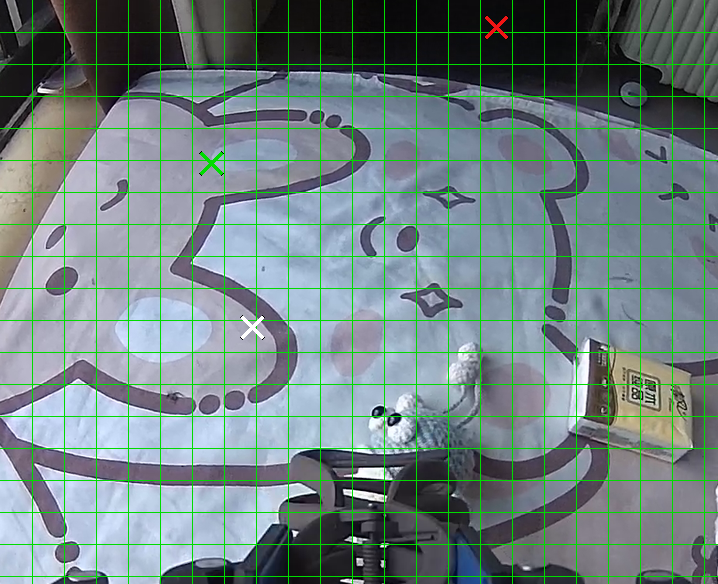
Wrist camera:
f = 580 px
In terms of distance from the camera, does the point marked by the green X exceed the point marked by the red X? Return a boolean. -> false
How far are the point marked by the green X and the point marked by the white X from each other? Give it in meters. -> 0.16 m
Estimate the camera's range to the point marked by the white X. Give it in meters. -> 0.34 m
